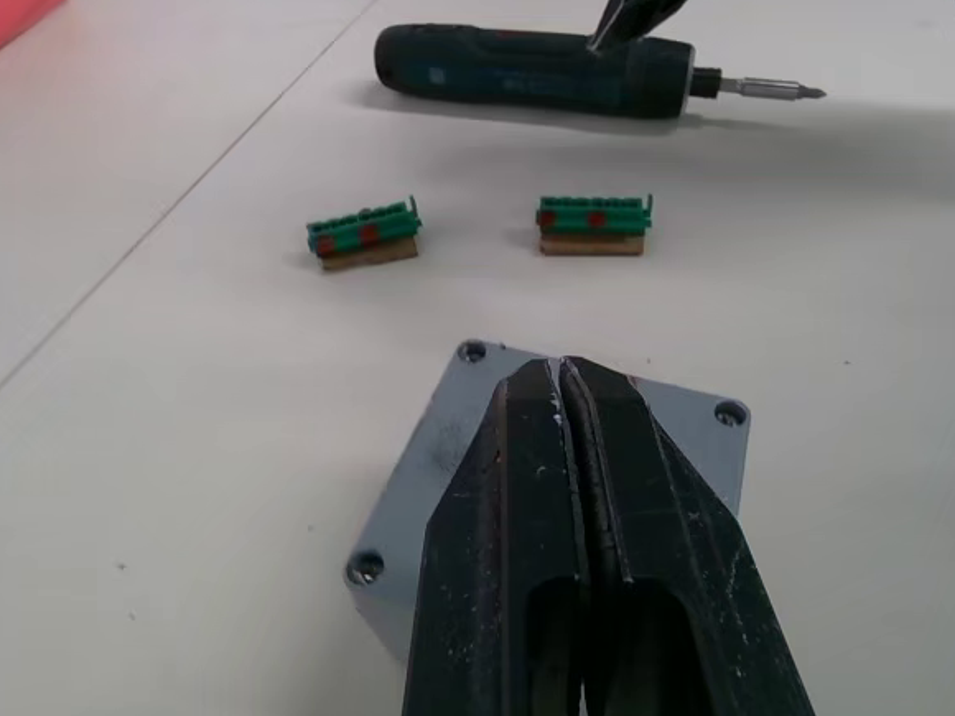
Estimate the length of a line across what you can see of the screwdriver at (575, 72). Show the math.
Actual span: about 23.2 cm
Edge pixels: (376, 59), (818, 90)
Apparent span = sqrt((818 - 376)^2 + (90 - 59)^2) = 443 px
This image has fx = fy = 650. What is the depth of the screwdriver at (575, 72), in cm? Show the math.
Distance from the camera = focal length * actual span / apparent span = 650 * 23.2 / 443 = 34.0 cm
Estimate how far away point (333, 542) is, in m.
0.191
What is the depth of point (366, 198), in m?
0.306
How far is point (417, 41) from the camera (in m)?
0.341
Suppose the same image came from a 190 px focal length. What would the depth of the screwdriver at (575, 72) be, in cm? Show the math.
Distance from the camera = focal length * actual span / apparent span = 190 * 23.2 / 443 = 10.0 cm
